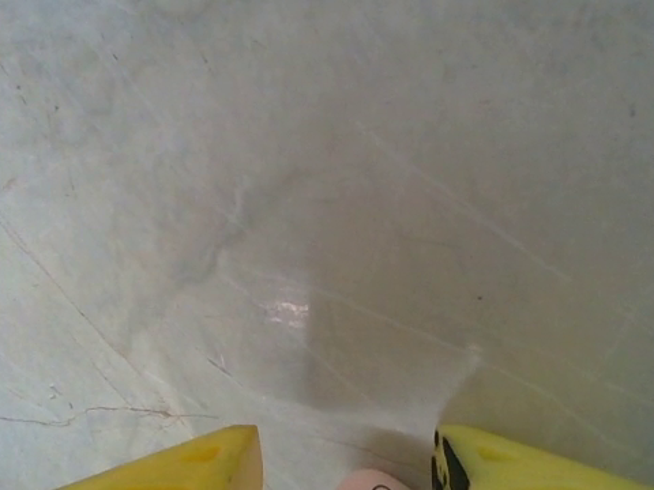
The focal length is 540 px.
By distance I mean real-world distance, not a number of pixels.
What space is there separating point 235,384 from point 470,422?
0.05 m

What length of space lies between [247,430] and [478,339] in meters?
0.04

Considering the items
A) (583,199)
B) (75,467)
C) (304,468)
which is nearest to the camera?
(583,199)

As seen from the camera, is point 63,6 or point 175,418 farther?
point 175,418

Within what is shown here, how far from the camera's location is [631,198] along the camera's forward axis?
0.06 m

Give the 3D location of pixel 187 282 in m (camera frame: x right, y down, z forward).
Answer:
(-0.026, 0.007, 0.100)

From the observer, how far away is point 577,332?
0.240 ft

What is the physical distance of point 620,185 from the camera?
6.4 centimetres

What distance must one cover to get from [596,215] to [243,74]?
52 mm

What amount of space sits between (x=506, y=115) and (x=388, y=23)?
0.74 inches

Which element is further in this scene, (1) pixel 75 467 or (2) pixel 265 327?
(1) pixel 75 467

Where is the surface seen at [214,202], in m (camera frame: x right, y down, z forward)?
(-0.019, -0.007, 0.090)

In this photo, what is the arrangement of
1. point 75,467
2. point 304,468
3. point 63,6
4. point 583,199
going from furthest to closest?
point 75,467 > point 304,468 > point 63,6 > point 583,199

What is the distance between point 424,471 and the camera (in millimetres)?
95

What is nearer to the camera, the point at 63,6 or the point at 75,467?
the point at 63,6

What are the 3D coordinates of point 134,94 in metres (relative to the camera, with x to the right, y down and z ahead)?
(-0.031, -0.024, 0.088)

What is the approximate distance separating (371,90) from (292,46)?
13 millimetres

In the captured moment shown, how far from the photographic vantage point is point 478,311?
7.8cm

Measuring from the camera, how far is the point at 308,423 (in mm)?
102

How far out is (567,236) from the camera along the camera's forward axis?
2.71 inches

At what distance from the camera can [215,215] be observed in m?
0.09

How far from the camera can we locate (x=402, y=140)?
0.239 ft

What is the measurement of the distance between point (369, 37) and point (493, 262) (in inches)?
1.36
